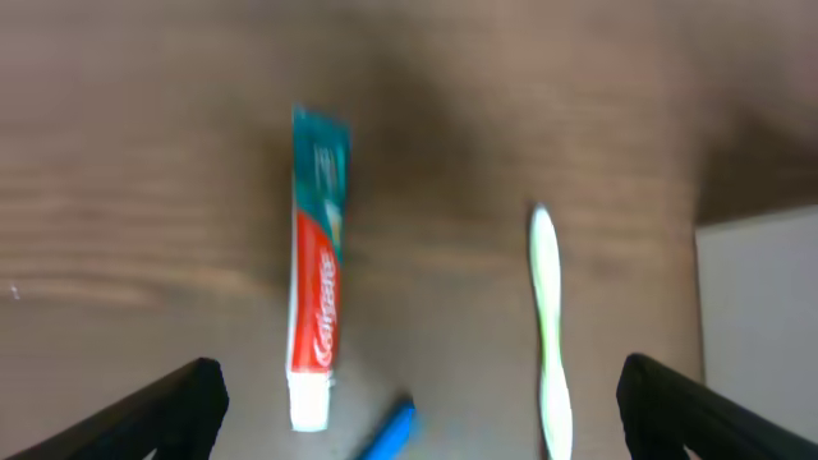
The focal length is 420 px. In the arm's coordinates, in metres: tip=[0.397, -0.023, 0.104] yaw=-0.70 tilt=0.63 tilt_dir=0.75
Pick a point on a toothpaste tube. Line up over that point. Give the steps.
Toothpaste tube: at (320, 133)
Where the gripper would land: (388, 336)
Gap right in the picture: about -0.037 m
Gap up in the picture: about 0.100 m
Picture right, in the arm's axes = (cos(yaw), sin(yaw)) = (cos(-0.70), sin(-0.70)) = (0.765, -0.644)
Picture up, in the arm's axes = (-sin(yaw), cos(yaw)) = (0.644, 0.765)
Move = gap right * picture right + gap up * picture up = -0.037 * (0.765, -0.644) + 0.100 * (0.644, 0.765) = (0.036, 0.100) m
New position = tip + move = (0.397, -0.023) + (0.036, 0.100) = (0.433, 0.077) m
Distance to move = sqrt(0.036^2 + 0.100^2) = 0.106 m
Lined up before the move (within 0.02 m)? 0.106 >= 0.02, so no
